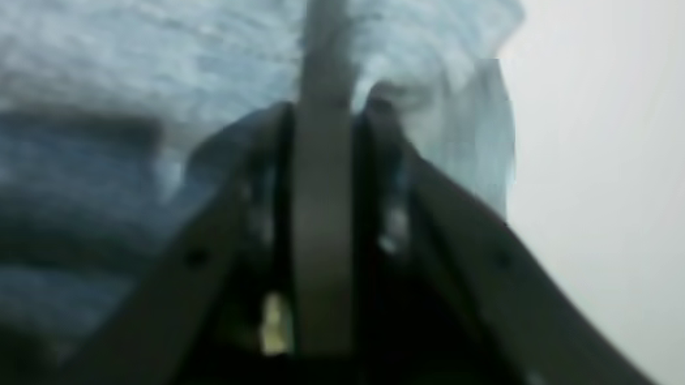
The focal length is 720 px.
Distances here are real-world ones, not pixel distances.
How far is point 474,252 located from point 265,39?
0.08 meters

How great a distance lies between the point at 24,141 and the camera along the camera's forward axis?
0.14 m

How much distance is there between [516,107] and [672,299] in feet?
0.31

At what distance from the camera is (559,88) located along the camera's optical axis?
0.20 meters

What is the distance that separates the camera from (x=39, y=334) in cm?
14.6

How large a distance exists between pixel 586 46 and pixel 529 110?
25mm

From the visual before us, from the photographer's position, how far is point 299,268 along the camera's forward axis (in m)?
0.10

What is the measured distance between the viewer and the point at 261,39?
145mm

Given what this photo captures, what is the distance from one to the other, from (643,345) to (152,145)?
0.17m

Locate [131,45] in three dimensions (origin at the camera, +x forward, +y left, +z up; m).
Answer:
(0.141, 0.040, 0.028)

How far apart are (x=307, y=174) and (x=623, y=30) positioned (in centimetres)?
13.9

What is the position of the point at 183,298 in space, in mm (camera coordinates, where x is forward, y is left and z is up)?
(79, 17, -11)

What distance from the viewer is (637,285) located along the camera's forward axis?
0.740ft

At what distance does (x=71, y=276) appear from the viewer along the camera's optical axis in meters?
0.15

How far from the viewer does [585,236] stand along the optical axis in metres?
0.21

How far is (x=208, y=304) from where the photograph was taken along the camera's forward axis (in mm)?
77

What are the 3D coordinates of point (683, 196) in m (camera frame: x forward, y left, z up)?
(0.223, -0.110, -0.001)
